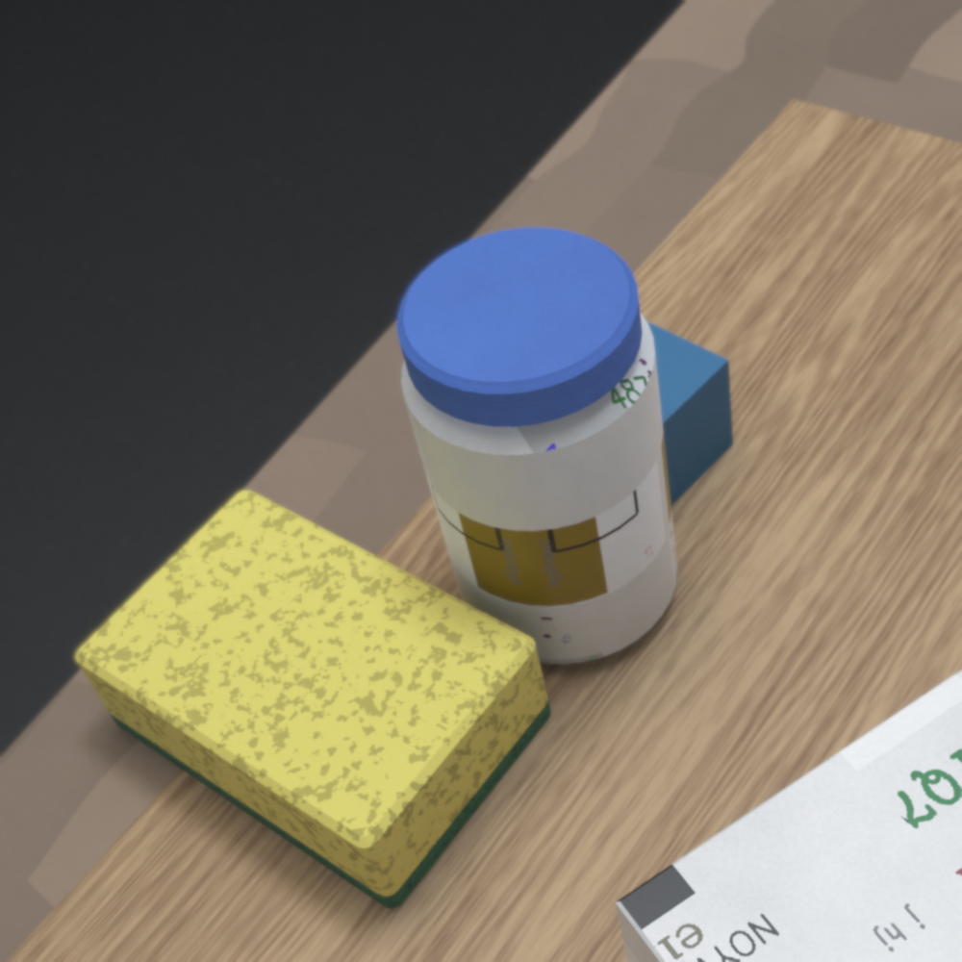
range to the sponge at (x=320, y=691)	0.39 meters
range to the surface at (x=263, y=759)	0.38 meters
range to the surface at (x=373, y=541)	0.47 meters
range to the surface at (x=452, y=815)	0.39 meters
